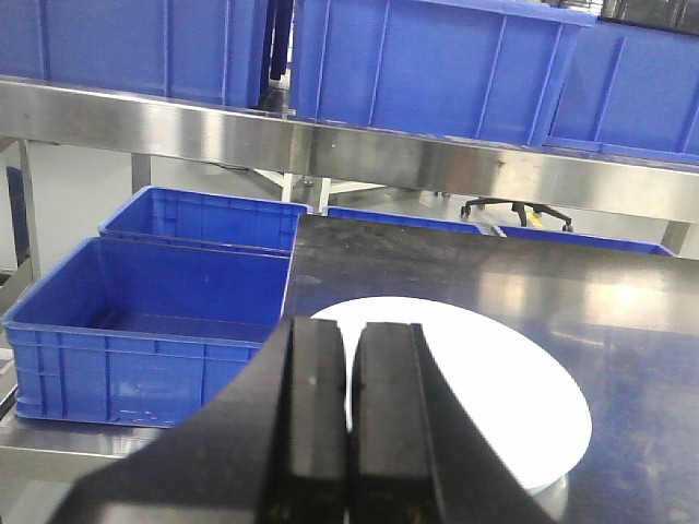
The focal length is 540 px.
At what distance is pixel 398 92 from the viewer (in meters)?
0.61

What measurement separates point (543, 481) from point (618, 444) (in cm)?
6.9

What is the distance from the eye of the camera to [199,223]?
4.351ft

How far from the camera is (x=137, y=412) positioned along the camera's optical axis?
864mm

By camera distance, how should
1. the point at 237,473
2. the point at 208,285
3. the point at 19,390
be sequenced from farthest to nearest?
the point at 208,285 > the point at 19,390 > the point at 237,473

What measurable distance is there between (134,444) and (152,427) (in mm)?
51

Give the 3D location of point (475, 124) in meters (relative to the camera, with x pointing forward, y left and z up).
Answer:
(0.628, -0.160, 0.130)

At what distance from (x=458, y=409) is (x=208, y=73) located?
56.1 centimetres

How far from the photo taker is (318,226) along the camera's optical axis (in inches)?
23.98

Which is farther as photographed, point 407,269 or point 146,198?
point 146,198

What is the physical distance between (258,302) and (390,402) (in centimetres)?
111.0

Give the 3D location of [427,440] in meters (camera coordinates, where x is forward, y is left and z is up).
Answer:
(0.079, -0.013, -0.030)

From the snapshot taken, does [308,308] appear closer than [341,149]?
Yes

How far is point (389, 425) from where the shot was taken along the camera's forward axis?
8.3 centimetres

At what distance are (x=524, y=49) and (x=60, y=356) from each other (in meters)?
0.75

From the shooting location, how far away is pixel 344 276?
0.49 meters

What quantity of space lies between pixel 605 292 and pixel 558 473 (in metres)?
0.28

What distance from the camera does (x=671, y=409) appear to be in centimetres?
35.7

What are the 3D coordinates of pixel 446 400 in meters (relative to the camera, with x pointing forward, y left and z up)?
(0.089, -0.018, -0.027)

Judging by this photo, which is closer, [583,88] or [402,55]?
[402,55]

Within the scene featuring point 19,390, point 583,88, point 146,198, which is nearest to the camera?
point 583,88

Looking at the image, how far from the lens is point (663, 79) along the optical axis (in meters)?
0.70

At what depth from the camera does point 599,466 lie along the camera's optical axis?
29.8 cm
